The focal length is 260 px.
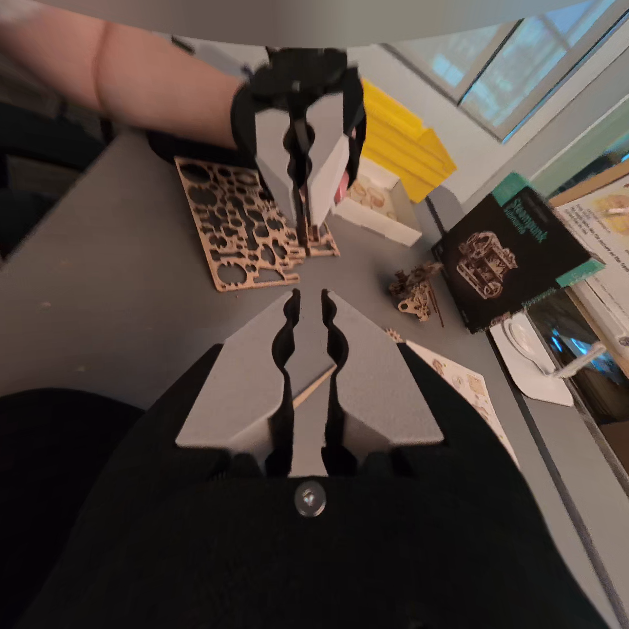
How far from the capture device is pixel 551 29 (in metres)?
2.170

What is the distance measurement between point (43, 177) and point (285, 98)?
1405 mm

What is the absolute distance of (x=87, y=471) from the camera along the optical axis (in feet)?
0.453

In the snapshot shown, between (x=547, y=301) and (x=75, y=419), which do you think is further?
(x=547, y=301)

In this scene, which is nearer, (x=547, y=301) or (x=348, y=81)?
(x=348, y=81)

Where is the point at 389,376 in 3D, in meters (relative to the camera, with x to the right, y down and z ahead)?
(0.023, 0.019, 0.082)

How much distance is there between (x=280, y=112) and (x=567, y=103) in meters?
3.850

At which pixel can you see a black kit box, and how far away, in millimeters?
(510, 258), 389 millimeters

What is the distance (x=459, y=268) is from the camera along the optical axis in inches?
18.26

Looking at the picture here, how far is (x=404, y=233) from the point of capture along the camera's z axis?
463mm

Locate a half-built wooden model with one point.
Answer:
[413,294]

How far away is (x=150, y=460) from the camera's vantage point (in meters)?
0.060

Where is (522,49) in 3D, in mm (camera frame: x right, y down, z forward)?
(1782, -2271, 2263)

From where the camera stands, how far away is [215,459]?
0.199 feet

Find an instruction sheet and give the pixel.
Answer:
(456, 377)

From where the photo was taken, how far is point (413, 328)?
1.208ft

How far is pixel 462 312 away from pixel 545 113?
351.7 centimetres

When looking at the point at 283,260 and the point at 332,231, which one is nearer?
the point at 283,260

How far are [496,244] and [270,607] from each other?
0.496 m

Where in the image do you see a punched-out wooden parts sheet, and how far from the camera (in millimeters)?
(245, 231), 298 millimeters

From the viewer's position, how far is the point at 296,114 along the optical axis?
0.649ft
